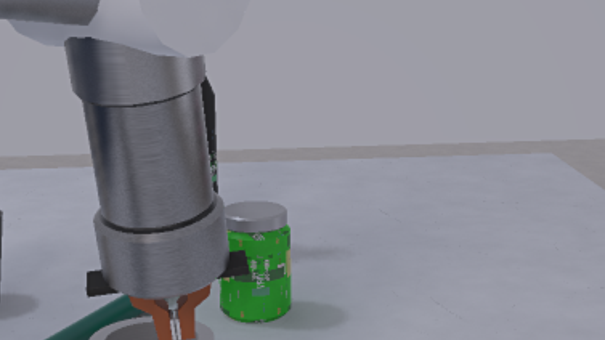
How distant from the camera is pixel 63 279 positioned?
1125 mm

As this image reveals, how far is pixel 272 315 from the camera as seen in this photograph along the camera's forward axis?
39.26 inches

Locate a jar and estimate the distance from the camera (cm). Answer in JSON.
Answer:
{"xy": [265, 262], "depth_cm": 98.2}

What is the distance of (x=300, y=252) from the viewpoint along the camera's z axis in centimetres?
120.8

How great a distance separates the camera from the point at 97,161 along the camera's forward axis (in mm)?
597

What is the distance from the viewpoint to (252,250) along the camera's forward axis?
977 mm

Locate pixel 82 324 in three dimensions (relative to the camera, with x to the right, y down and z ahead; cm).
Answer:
(-19.7, 13.9, 93.7)

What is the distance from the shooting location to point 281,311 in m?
1.004

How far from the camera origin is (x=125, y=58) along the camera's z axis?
0.554 m

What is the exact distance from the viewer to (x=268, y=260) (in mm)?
983
